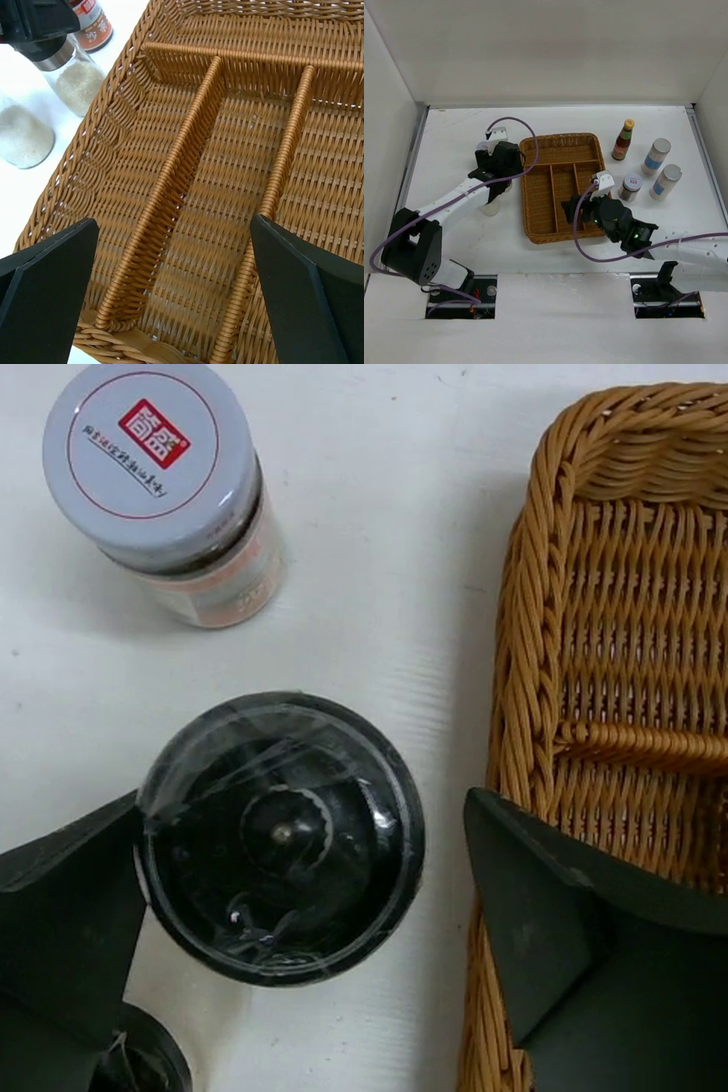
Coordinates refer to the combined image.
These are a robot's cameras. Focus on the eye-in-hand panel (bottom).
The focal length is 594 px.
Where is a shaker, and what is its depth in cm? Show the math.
Pixel: (265, 880)
Endpoints: (244, 697), (318, 980)
Apparent size = √((318 - 244)² + (980 - 697)²) = 293 px
Physical size ≈ 6.2 cm
Depth = focal length × physical size / apparent size = 594 × 6.2 / 293 = 12.6 cm
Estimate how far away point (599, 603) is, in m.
0.250
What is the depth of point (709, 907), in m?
0.072
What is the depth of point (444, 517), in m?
0.263
